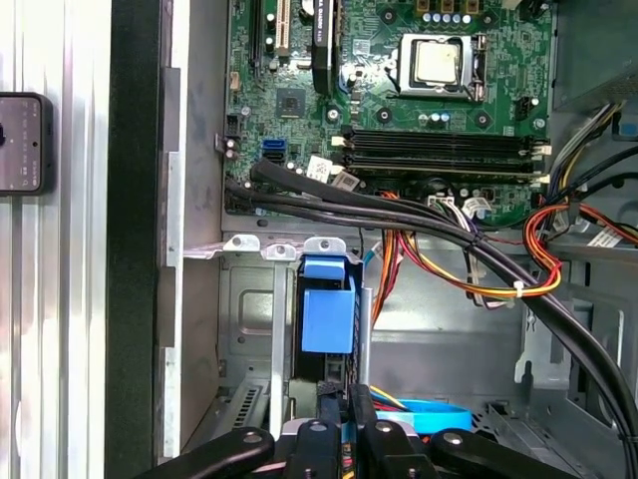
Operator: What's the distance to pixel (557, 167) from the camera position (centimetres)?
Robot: Approx. 29.1 centimetres.
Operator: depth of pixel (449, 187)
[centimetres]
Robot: Approx. 27.9 centimetres.
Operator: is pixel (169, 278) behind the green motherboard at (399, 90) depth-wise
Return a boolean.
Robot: False
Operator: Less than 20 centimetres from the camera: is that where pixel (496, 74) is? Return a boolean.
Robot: False
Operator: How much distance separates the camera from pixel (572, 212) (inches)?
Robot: Approx. 10.2 inches.
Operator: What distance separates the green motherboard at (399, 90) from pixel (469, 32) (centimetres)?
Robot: Approx. 6.9 centimetres.
